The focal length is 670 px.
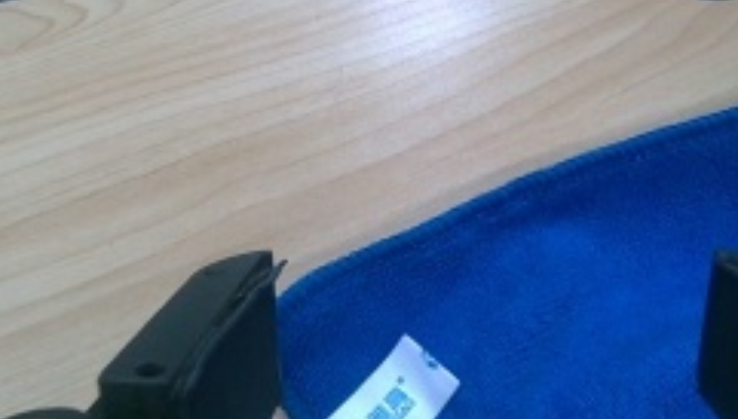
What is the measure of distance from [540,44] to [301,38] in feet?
0.30

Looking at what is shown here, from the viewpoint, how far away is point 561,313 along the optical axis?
18.8 centimetres

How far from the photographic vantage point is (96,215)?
20.6 centimetres

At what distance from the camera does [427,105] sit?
23.9 cm

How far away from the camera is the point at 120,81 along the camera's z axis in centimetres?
23.8

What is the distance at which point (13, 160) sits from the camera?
21.6 cm

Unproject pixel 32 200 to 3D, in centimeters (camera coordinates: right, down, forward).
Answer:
(-10.1, -0.2, 20.8)

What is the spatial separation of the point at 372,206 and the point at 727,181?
11.9cm

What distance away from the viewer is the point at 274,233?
20.5 centimetres

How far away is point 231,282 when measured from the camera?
3.63 inches

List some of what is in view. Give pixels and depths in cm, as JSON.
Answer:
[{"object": "white label", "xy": [393, 408], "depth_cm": 17.2}]

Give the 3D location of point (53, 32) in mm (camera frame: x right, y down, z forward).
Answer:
(-112, -63, 250)

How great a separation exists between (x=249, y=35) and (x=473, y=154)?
9.6cm

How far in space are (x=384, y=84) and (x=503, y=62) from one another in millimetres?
48

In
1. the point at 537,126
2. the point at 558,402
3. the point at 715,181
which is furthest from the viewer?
the point at 537,126

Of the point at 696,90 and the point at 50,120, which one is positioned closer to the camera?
the point at 50,120

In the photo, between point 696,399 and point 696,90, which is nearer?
point 696,399

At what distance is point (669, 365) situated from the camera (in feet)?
0.59
